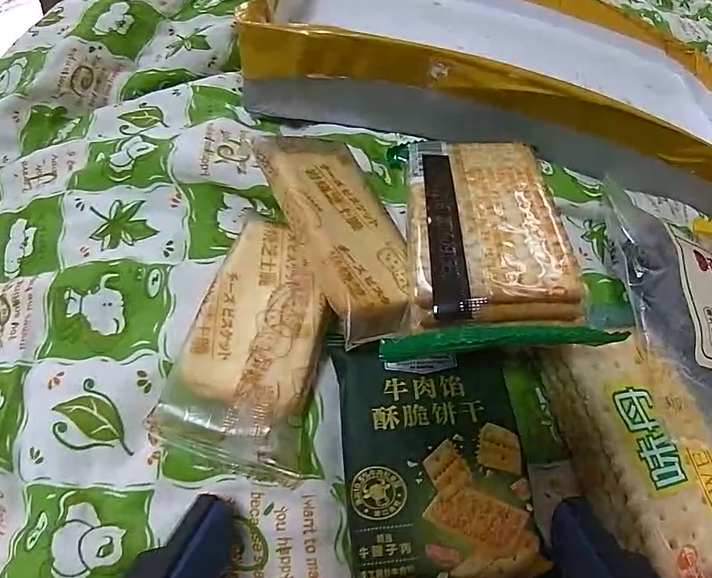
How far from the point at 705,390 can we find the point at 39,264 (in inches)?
9.31

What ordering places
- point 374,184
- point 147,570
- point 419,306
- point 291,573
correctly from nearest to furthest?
1. point 147,570
2. point 291,573
3. point 419,306
4. point 374,184

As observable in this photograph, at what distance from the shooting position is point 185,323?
14.6 cm

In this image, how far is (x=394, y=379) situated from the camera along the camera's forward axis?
133 mm

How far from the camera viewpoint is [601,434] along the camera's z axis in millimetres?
114

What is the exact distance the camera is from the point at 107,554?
0.327 ft

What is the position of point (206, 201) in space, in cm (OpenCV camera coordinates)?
(-5.6, -3.4, 17.7)

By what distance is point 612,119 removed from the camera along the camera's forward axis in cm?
17.0

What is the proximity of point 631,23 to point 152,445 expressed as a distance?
39.6cm

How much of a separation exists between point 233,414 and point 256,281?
0.045 meters

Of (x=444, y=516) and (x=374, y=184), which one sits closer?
(x=444, y=516)

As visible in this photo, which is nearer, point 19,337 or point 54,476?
point 54,476

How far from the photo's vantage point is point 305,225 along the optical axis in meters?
0.150

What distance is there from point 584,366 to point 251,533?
102 millimetres

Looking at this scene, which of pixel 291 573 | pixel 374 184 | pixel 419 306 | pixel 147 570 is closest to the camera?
pixel 147 570

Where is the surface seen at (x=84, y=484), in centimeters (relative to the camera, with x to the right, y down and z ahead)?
(-7.5, 5.0, 11.1)

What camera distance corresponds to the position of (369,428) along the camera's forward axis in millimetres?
124

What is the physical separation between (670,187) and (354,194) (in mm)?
148

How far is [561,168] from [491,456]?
134mm

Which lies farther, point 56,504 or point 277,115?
point 277,115

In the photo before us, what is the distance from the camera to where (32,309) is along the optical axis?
144mm

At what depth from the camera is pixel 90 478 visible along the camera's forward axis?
0.370ft

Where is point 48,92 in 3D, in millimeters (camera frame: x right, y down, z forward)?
(-155, -105, 200)
